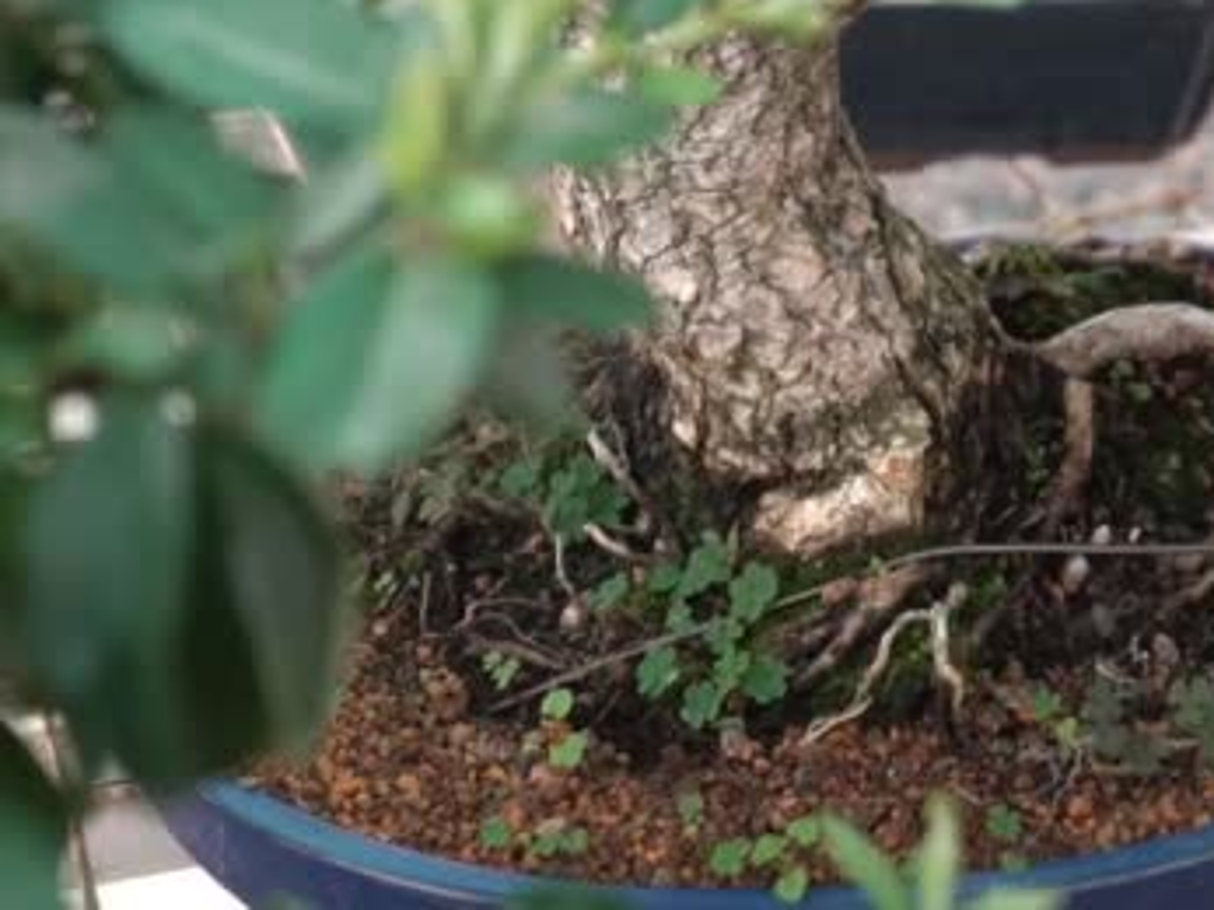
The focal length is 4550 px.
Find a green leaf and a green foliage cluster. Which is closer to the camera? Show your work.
Green leaf: pixel (281, 582), depth ~ 66.1 cm
Green foliage cluster: pixel (711, 635), depth ~ 105.9 cm
Compare the depths: 66.1 < 105.9
Answer: green leaf
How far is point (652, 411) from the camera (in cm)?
112.1
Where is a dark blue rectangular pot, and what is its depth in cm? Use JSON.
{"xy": [1051, 61], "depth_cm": 147.6}
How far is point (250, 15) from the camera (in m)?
0.673
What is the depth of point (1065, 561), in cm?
109.5
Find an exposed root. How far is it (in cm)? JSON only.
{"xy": [1194, 341], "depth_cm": 115.3}
